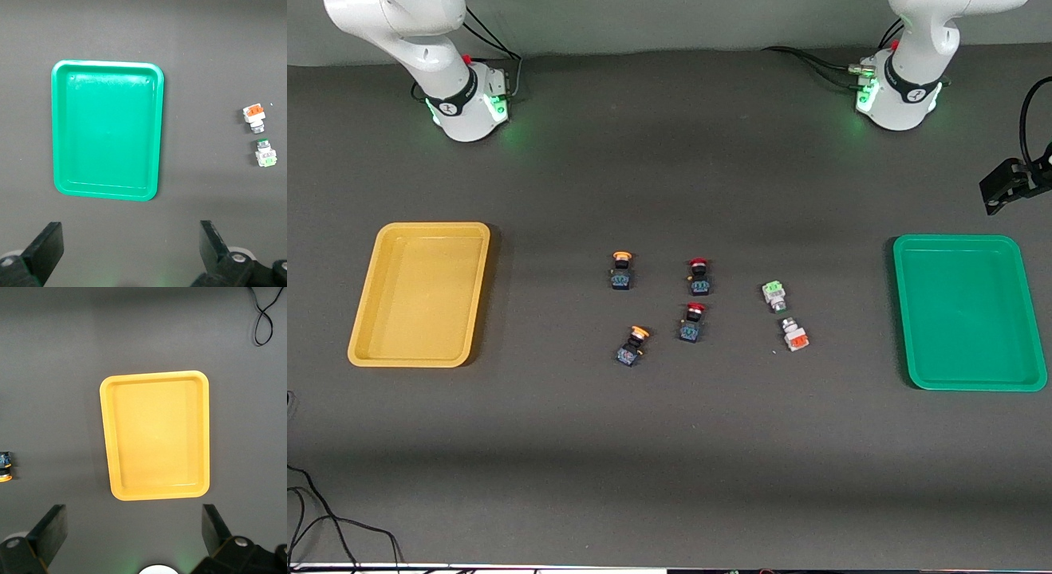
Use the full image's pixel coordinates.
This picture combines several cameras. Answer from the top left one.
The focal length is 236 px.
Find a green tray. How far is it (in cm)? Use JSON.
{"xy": [107, 130], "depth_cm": 59.3}
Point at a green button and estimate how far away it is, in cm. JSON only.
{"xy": [265, 155], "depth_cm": 54.9}
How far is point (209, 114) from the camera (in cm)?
56.6
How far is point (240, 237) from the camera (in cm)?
62.1
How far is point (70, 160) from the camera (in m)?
0.616
